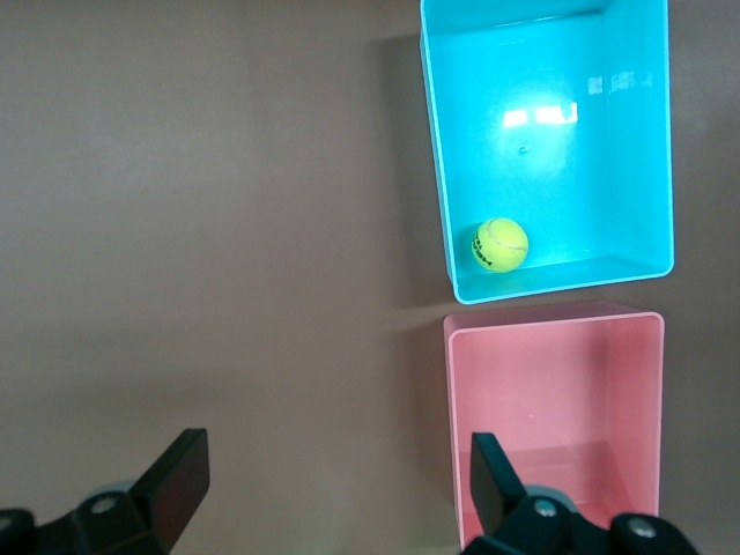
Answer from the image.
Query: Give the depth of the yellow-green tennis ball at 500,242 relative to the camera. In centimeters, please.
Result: That's 52.0 cm.
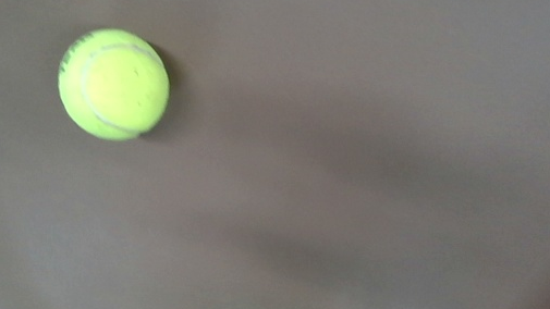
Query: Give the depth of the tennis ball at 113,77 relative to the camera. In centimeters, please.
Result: That's 24.5 cm.
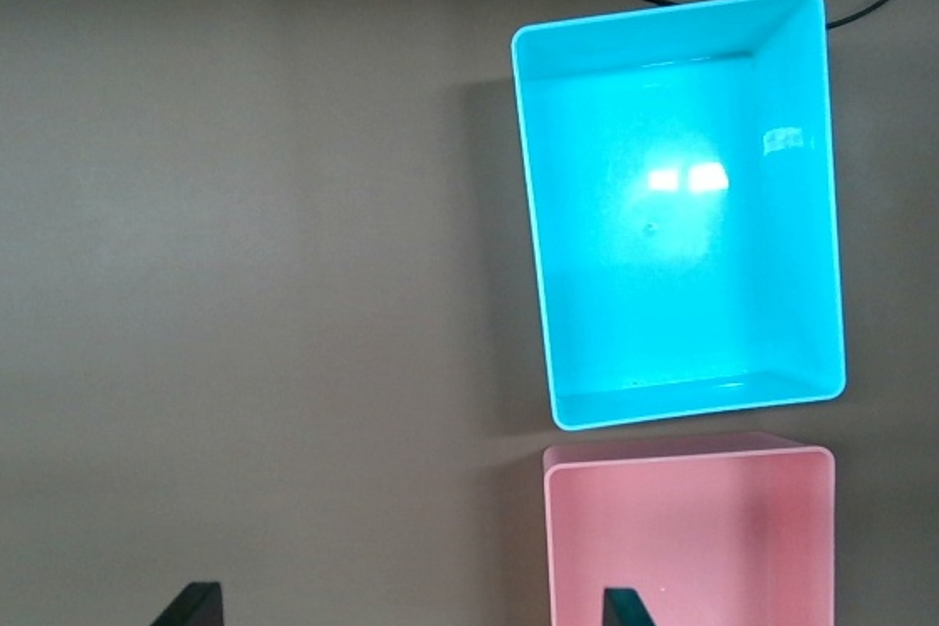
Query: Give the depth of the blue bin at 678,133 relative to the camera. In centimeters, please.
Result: That's 60.1 cm.
